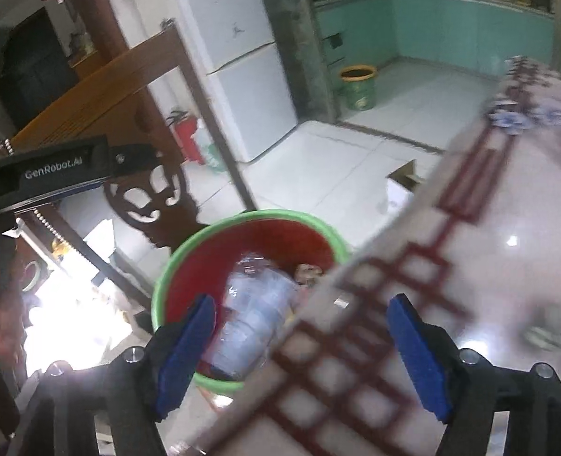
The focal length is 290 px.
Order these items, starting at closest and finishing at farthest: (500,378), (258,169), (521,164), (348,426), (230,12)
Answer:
(500,378)
(348,426)
(521,164)
(230,12)
(258,169)

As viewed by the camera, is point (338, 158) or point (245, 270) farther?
point (338, 158)

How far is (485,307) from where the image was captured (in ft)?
0.513

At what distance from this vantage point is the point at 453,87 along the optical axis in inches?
68.78

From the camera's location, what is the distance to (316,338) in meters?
0.183

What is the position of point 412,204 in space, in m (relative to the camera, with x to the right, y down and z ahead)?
(0.120, -0.021, 0.242)

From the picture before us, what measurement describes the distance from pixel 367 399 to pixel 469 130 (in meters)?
0.321

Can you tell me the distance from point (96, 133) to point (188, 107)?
55.14 inches

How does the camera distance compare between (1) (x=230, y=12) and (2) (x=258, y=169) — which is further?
(2) (x=258, y=169)

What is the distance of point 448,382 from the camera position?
0.061 m

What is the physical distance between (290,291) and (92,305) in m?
0.573

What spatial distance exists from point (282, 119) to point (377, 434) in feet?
5.902

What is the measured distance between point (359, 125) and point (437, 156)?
56.0cm

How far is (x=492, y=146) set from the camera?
0.822 feet

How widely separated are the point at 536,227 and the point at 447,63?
8.773 feet

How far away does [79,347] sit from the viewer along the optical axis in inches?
22.65

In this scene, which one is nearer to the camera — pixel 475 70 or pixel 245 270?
pixel 245 270

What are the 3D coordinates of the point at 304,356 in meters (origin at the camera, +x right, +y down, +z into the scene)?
(0.015, 0.084, 0.176)

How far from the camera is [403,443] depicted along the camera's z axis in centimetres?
12.1

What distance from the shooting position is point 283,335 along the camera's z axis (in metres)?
0.201

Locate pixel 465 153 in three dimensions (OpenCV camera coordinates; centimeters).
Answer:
(19.8, -8.1, 25.6)

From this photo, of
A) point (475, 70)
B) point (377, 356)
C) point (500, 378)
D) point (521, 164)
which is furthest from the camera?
point (475, 70)

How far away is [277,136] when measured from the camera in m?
1.760
